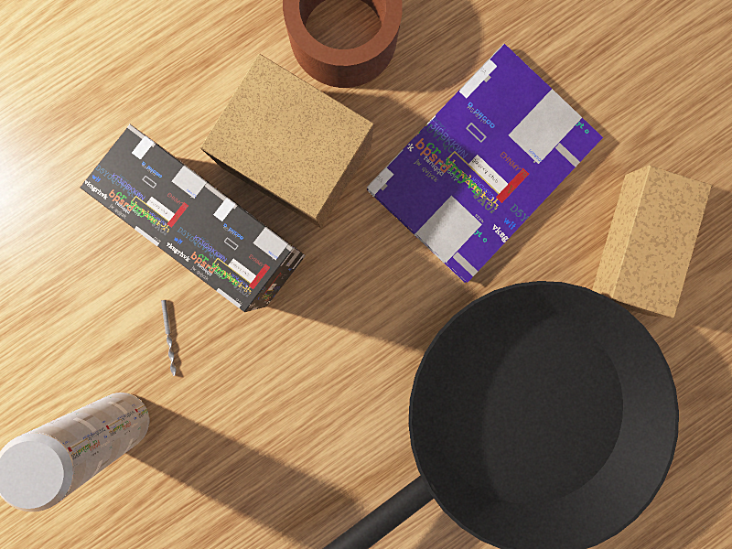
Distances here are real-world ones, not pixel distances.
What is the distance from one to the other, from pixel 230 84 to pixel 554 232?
34.6 cm

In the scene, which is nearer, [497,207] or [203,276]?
[203,276]

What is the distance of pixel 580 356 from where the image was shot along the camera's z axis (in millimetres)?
472

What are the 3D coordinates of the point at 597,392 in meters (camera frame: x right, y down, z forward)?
(0.224, 0.113, 0.472)

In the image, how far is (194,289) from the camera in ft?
1.530

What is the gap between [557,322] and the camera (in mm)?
472

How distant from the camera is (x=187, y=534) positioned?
0.461 metres

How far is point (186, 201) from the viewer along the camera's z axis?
0.371 metres

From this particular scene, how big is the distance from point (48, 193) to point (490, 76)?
436 mm

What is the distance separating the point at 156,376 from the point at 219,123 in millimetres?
242

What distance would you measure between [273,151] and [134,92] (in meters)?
0.177

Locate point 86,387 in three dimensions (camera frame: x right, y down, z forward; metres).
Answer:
(-0.264, 0.107, 0.461)

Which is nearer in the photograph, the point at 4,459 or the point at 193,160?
the point at 4,459

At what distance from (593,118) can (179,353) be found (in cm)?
46.2

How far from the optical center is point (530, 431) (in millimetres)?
469

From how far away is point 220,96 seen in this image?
471 mm

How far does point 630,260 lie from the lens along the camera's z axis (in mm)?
438

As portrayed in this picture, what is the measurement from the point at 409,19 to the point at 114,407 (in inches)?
17.66

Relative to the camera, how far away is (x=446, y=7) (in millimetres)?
480

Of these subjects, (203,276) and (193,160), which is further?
(193,160)

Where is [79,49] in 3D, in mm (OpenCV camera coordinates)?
(-274, -215, 468)
